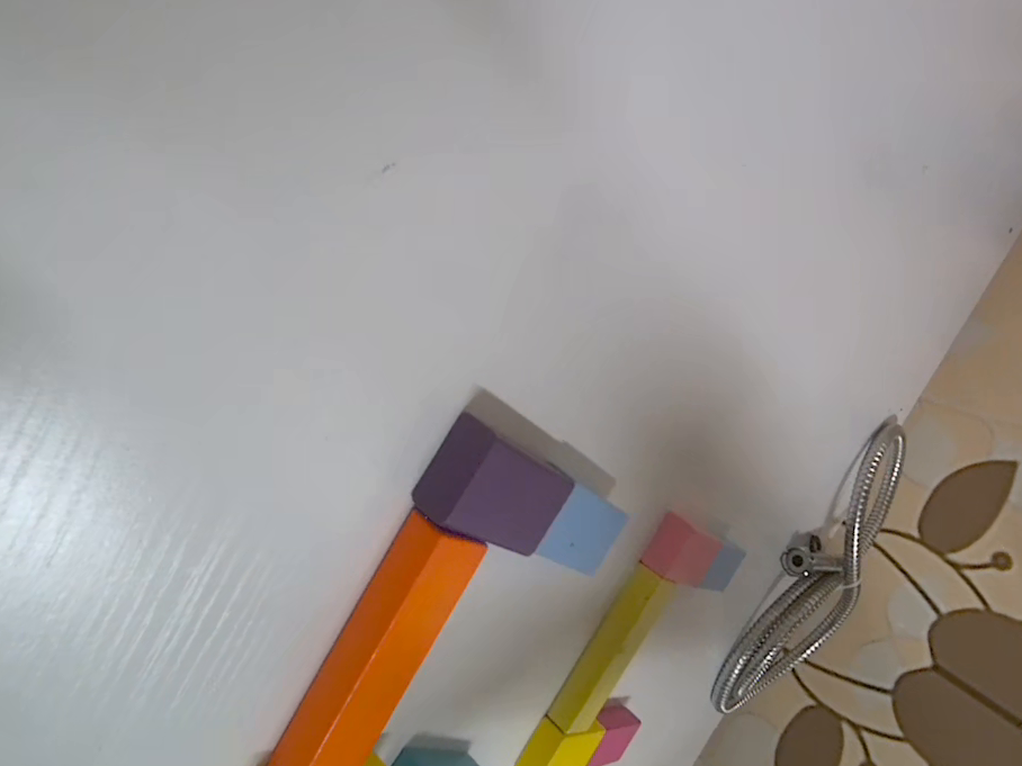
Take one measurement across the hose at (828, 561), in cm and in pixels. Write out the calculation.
Physical size ≈ 26.9 cm
Edge pixels: (754, 695), (902, 429)
Size in pixels = sqrt((902 - 754)^2 + (695 - 429)^2) = 304 px
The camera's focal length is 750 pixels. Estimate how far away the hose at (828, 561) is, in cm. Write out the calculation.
Depth = focal length * physical size / size in pixels = 750 * 26.9 / 304 = 66.4 cm
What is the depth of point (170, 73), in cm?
12.4
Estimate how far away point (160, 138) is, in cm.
12.7
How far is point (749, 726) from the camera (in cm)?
80.6
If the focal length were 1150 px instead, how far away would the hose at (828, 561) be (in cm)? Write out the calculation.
Depth = focal length * physical size / size in pixels = 1150 * 26.9 / 304 = 101.8 cm
